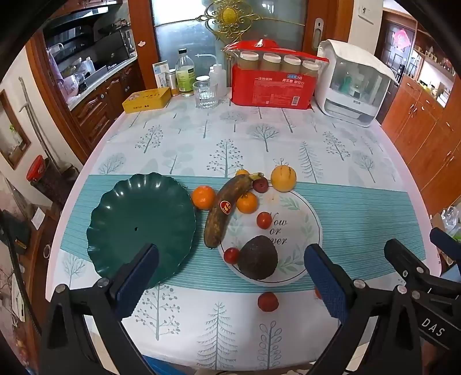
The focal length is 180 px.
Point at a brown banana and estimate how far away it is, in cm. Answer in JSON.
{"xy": [241, 184], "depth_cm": 30.8}
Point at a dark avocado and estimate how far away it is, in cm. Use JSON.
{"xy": [258, 258], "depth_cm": 23.5}
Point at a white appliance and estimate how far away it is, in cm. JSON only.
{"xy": [351, 89], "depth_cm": 42.9}
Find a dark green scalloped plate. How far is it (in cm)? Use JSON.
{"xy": [151, 208], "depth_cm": 33.1}
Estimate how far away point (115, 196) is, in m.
0.334
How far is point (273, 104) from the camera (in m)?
0.541
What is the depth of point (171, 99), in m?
0.603
